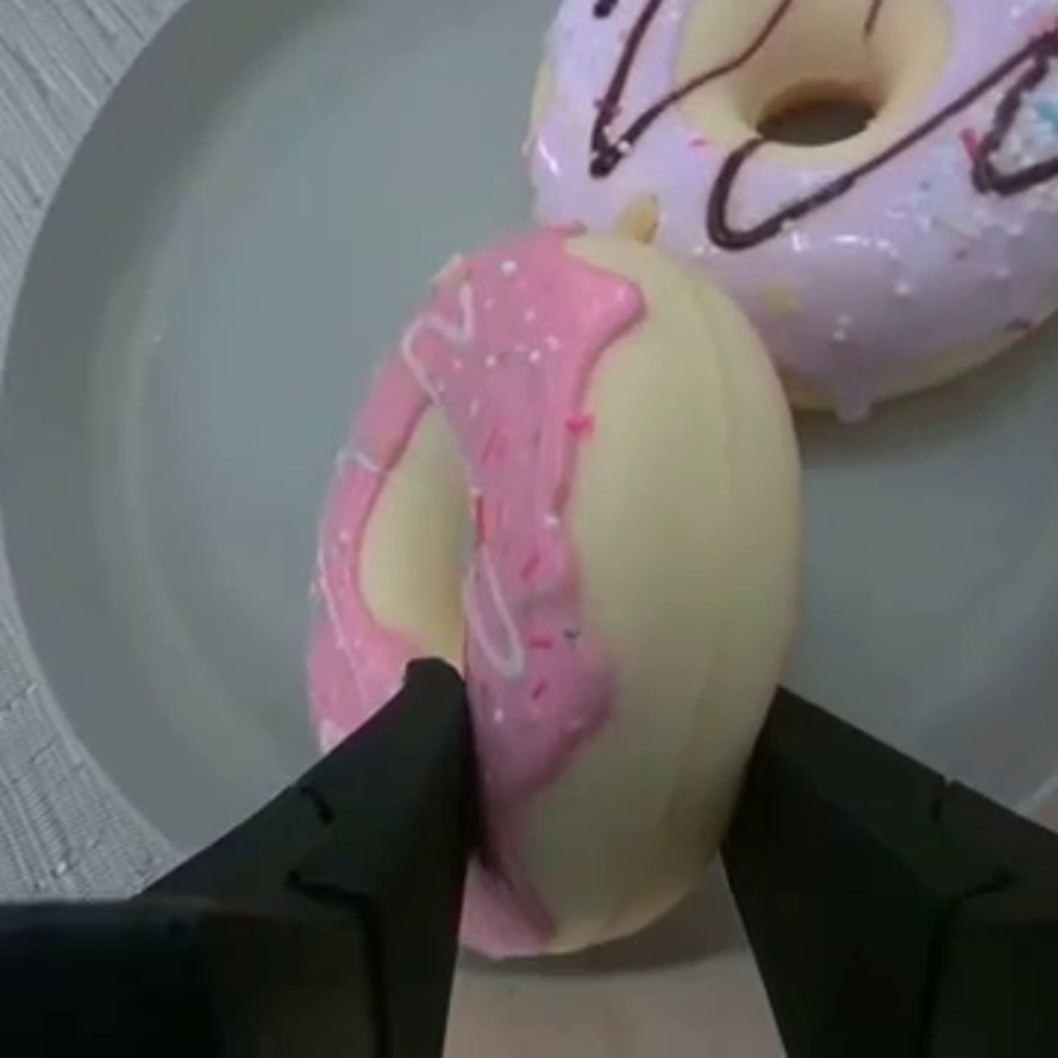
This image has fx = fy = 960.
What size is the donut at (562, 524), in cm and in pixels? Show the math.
True size ≈ 5.5 cm
Edges: (484, 809), (656, 250)
Size in pixels = √((656 - 484)² + (809 - 250)²) = 585 px
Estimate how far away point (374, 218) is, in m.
0.176
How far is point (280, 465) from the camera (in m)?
0.169
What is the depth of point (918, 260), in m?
0.111
